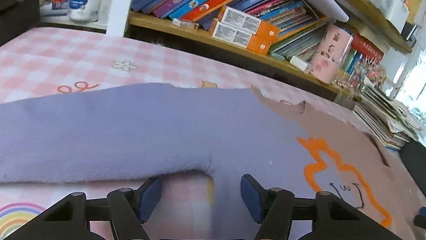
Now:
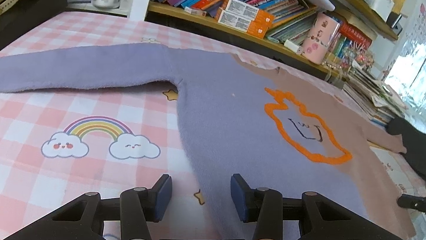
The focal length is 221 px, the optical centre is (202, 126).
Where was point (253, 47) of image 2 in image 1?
[251, 65]
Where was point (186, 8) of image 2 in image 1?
[174, 20]
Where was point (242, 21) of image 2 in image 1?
[241, 34]
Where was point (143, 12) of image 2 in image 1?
[121, 25]
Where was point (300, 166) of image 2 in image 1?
out of view
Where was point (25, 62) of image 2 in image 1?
out of view
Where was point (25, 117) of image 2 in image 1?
out of view
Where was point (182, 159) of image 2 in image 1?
out of view
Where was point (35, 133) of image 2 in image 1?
out of view
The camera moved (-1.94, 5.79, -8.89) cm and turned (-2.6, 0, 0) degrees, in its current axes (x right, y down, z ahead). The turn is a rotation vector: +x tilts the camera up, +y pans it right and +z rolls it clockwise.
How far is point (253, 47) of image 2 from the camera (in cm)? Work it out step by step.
In image 1: (251, 65)
Lens distortion: too large to triangulate
Estimated depth ≈ 63.9 cm
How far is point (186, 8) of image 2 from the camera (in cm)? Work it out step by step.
In image 1: (174, 20)
Lens distortion: too large to triangulate
Estimated depth ≈ 54.1 cm
